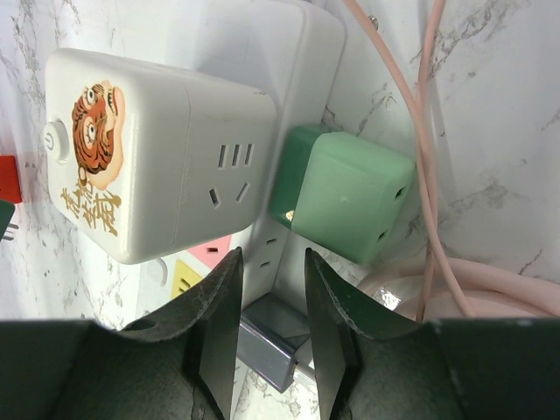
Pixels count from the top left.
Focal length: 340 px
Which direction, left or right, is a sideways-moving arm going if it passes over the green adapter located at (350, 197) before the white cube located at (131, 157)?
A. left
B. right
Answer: A.
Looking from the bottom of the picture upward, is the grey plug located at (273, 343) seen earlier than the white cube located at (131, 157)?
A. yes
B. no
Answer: A.
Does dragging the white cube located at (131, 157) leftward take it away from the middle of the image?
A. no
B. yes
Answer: B.
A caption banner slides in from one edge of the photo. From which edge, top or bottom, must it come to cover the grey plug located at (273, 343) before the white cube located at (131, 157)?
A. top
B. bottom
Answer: B.
